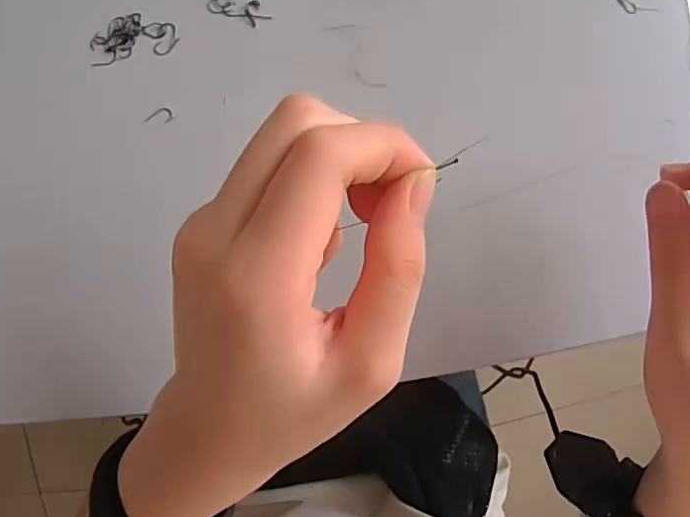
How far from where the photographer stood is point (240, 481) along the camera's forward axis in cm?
19.0

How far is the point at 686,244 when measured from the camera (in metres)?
0.183

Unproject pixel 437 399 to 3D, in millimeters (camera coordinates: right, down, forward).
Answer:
(68, 105, 439)

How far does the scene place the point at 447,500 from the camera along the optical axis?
1.279ft

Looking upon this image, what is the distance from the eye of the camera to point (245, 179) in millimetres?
144

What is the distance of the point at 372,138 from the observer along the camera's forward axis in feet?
0.470

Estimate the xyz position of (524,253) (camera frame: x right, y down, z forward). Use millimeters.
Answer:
(81, -2, 265)

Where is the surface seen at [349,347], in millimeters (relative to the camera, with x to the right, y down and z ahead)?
(1, 23, 156)

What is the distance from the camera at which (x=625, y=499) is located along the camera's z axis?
0.270 m

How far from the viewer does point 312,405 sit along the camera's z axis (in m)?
0.157

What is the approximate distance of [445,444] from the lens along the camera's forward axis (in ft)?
1.364

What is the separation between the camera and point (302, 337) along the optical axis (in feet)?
0.480
